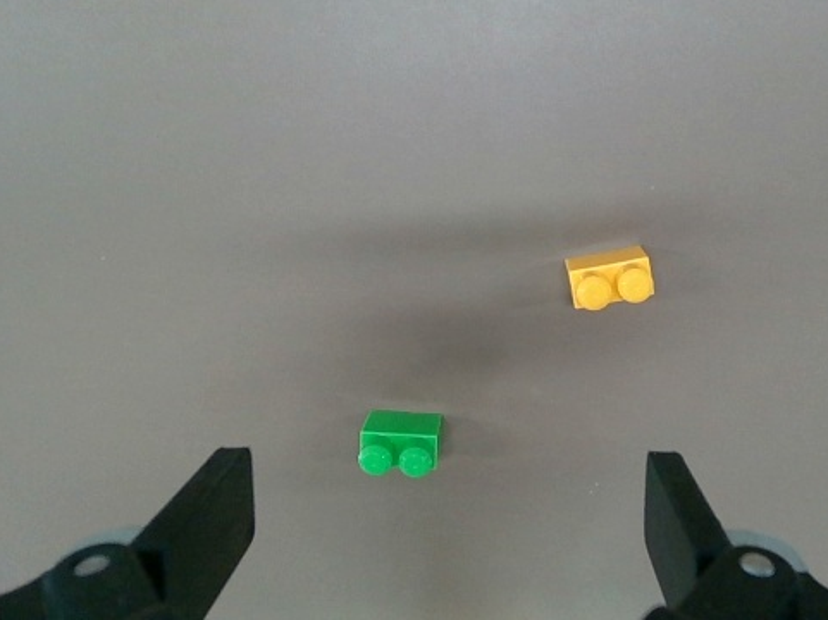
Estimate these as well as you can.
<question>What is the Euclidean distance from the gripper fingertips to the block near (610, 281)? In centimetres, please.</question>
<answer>~35.9cm</answer>
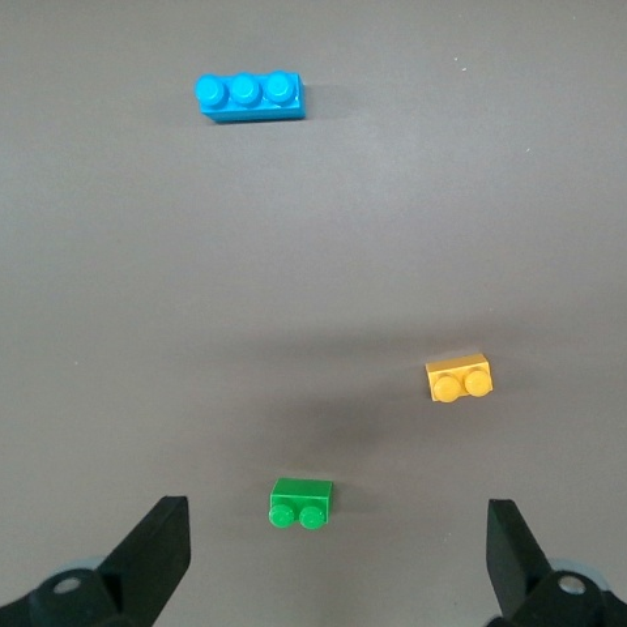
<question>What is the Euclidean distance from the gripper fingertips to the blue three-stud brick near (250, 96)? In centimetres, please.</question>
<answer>~41.3cm</answer>
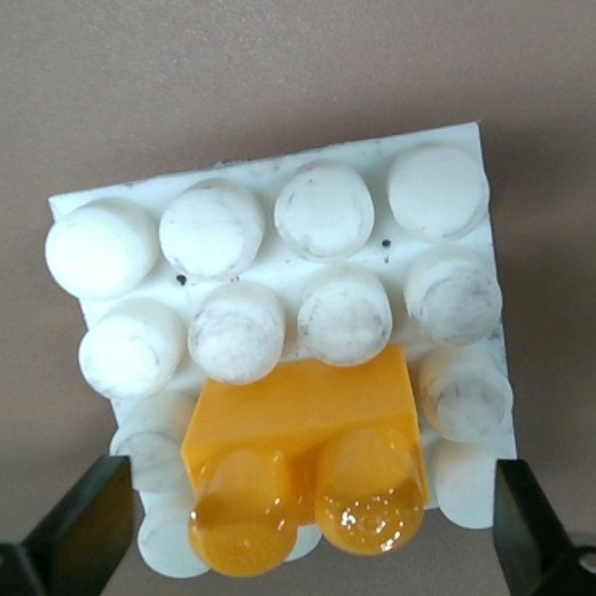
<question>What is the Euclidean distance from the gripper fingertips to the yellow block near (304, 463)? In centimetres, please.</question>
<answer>~0.7cm</answer>
